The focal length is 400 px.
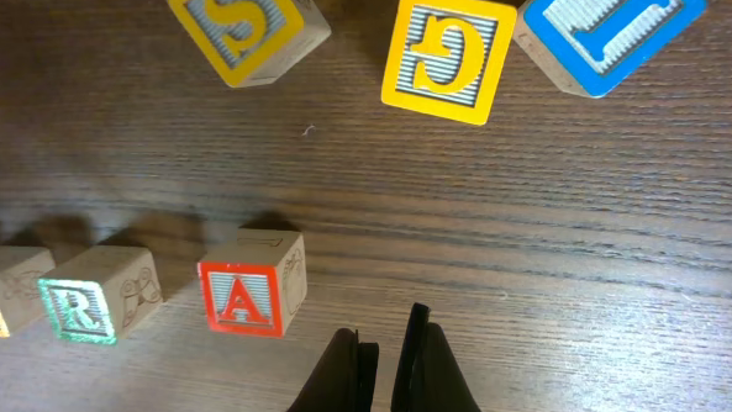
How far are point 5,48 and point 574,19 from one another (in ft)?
0.683

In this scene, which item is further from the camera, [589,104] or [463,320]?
[463,320]

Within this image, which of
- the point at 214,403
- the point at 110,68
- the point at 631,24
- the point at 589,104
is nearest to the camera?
the point at 631,24

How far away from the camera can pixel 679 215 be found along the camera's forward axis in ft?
0.460

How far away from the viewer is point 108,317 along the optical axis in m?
0.158

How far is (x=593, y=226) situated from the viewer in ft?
0.479

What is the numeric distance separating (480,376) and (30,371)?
24.7 centimetres

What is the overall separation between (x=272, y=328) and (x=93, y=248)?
0.326ft

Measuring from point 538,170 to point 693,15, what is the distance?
0.060 meters

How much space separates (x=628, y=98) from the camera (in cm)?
13.2

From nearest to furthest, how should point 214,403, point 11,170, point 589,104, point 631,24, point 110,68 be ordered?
point 631,24
point 589,104
point 110,68
point 11,170
point 214,403

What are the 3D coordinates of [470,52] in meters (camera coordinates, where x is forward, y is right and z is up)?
(0.105, 0.028, 0.040)

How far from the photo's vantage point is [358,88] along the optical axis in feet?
0.469

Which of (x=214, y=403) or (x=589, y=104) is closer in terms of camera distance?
(x=589, y=104)

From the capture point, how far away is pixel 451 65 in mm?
108

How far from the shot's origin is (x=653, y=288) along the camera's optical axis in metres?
0.150

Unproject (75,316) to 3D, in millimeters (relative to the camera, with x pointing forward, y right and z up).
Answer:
(161, -119, -45)

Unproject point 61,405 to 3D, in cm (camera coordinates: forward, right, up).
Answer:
(22.9, -17.8, -11.6)

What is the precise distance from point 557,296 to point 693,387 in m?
0.068

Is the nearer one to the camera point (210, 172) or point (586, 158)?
point (586, 158)

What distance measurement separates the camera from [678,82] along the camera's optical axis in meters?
0.128

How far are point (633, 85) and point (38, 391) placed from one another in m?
0.328

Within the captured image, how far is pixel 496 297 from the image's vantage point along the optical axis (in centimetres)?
16.2
